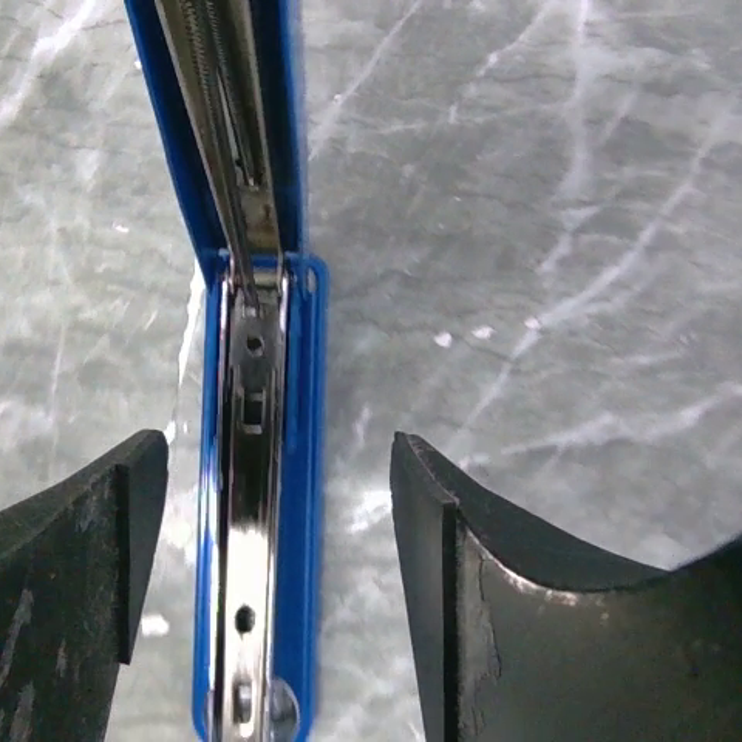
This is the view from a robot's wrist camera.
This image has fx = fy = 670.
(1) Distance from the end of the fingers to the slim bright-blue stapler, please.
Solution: 8.4 cm
